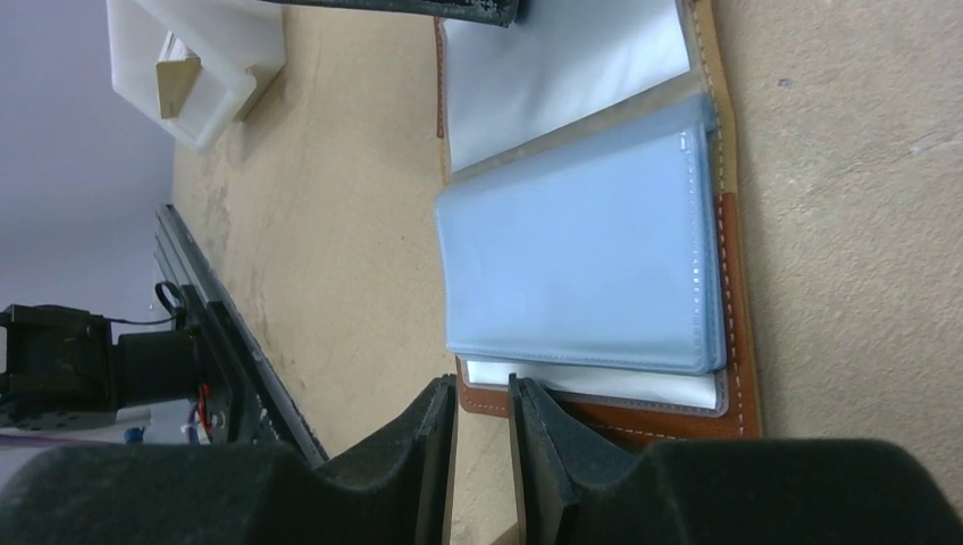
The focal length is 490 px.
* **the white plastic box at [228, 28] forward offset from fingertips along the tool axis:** 219 mm.
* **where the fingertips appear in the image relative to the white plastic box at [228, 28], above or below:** Below.
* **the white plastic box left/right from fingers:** Left 150 mm.
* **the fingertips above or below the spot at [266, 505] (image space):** Above.
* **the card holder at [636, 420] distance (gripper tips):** 47 mm.
